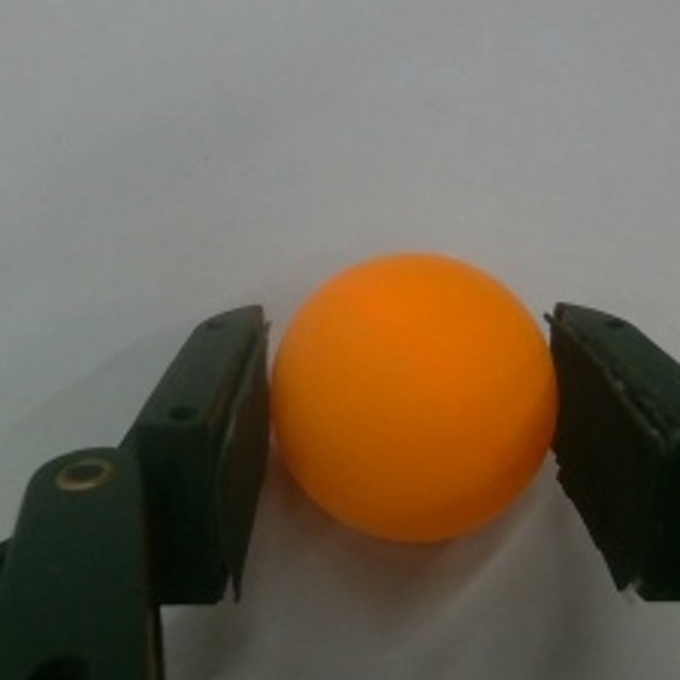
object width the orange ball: 1.3 inches
